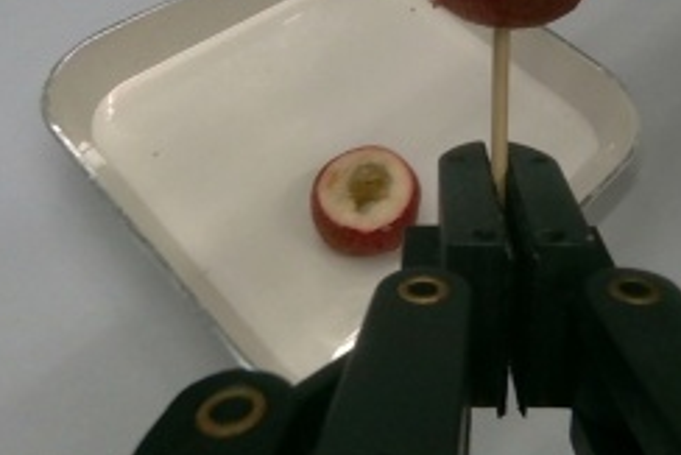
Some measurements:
- Grasp planning: width of the red-skinned fruit slice @ 367,191? Round it.
- About 3 centimetres, judging by the image.
- Checking: how far is the white tray @ 300,62 from the red-skinned fruit slice @ 367,191? Round it.
- Estimated: 7 centimetres.
